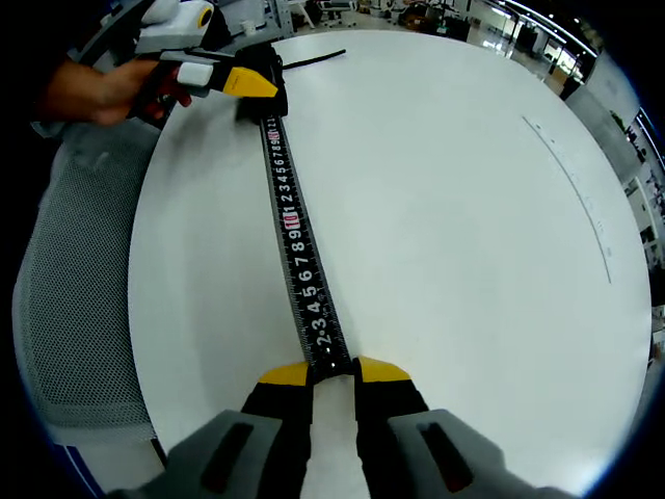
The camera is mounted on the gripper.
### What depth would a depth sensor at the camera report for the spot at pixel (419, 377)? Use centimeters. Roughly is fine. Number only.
12

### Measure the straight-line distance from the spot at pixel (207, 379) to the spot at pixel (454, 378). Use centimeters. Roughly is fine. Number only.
18

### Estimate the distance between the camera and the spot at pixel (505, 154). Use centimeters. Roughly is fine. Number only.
18

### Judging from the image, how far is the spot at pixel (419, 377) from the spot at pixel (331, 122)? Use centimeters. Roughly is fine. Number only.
23

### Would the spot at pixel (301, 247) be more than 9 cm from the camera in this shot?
Yes.

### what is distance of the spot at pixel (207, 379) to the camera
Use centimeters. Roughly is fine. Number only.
12

